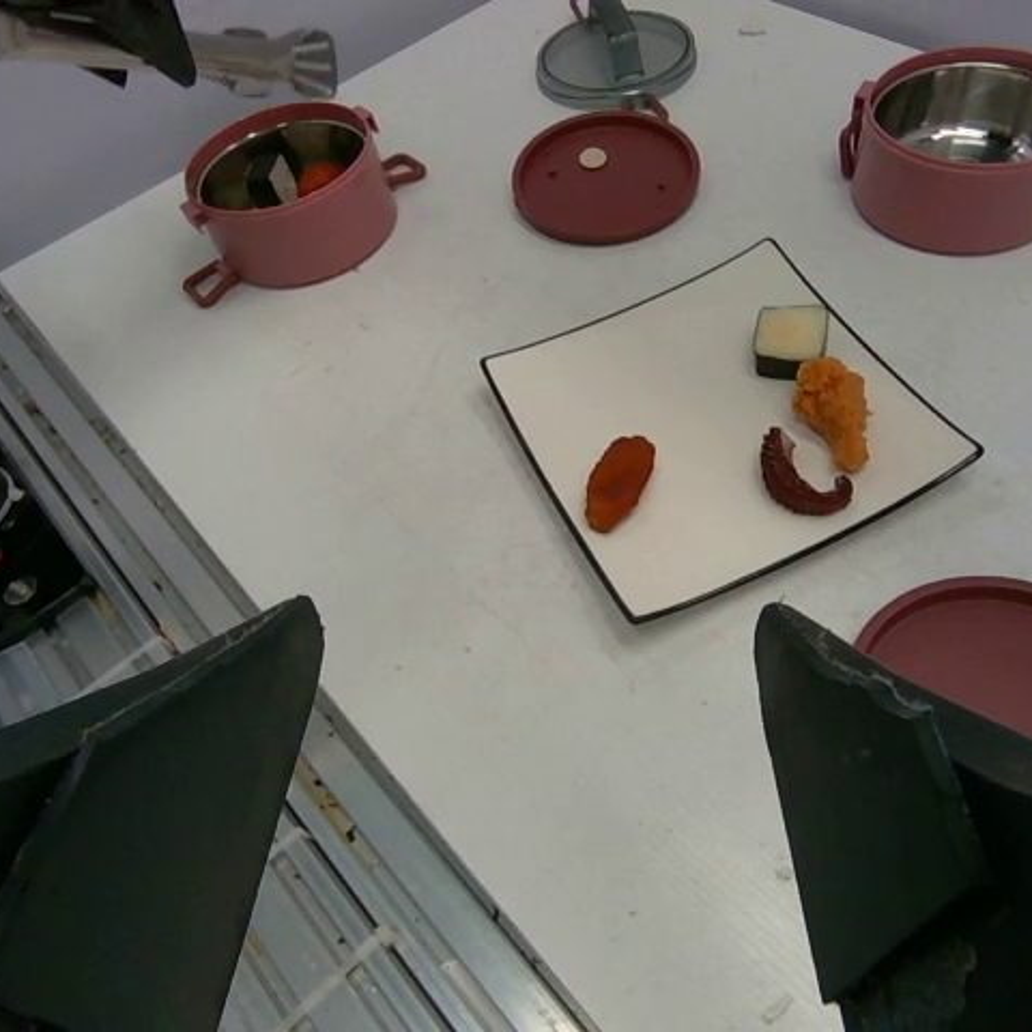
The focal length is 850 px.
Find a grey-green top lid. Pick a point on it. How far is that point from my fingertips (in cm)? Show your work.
Where the fingertips would meet: at (534, 622), depth ≈ 14.9 cm
Grey-green top lid: at (600, 63), depth ≈ 73.4 cm
Ahead = object depth − fingertip depth = 73.4 − 14.9 = 58.5 cm
Right of the fingertips ≈ 3.3 cm
Down from the fingertips ≈ -42.6 cm
Total distance = √(ahead² + right² + down²) = √(58.5² + 3.3² + (-42.6)²) = 72.4 cm
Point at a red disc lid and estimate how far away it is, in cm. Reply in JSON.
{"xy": [1022, 654], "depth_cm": 40.2}
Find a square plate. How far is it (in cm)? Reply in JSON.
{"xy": [658, 370], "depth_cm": 52.8}
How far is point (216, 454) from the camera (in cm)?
55.2
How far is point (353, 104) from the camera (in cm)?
78.3
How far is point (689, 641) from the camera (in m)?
0.433
